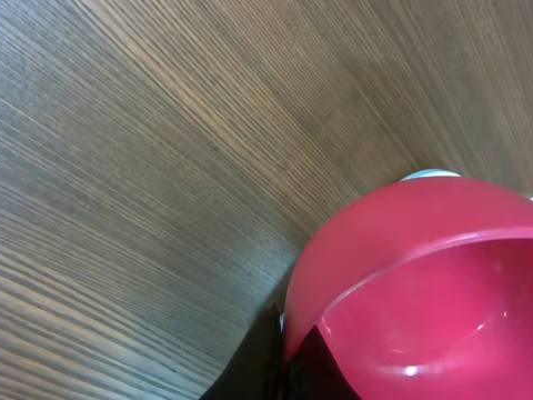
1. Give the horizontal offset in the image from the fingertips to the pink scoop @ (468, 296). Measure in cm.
6.2 cm right.
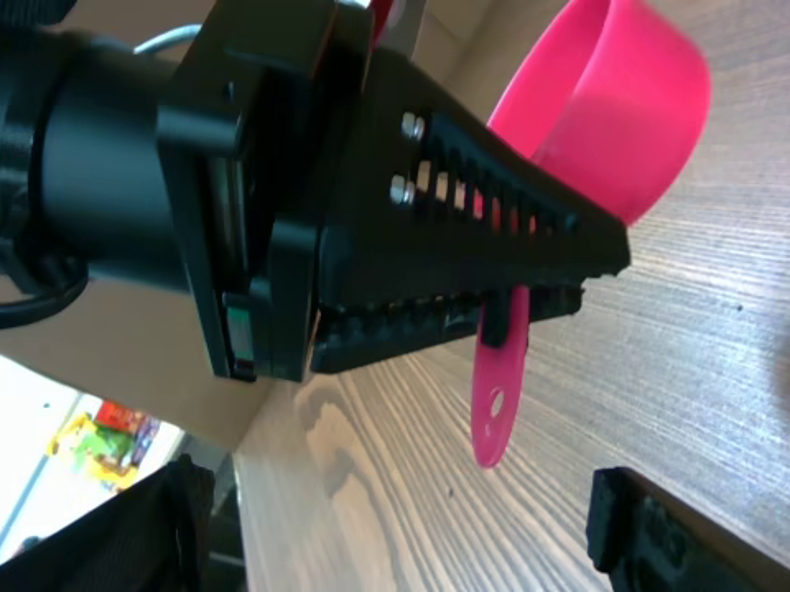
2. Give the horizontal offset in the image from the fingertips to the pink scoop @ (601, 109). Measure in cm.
5.4 cm right.
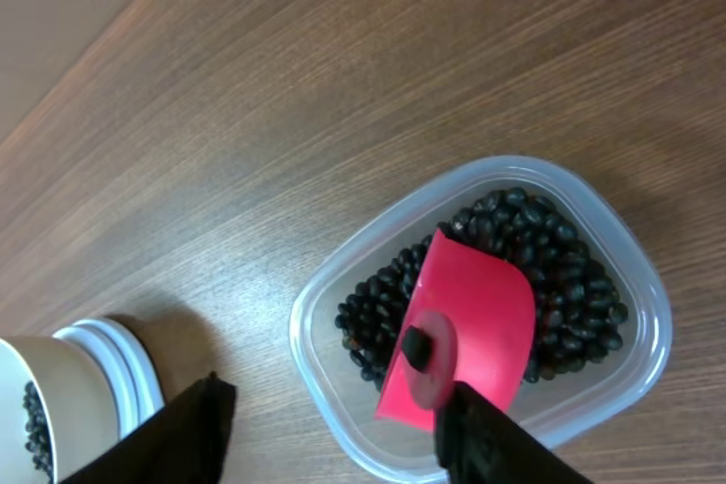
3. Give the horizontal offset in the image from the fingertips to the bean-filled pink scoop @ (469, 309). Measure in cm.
5.8 cm right.
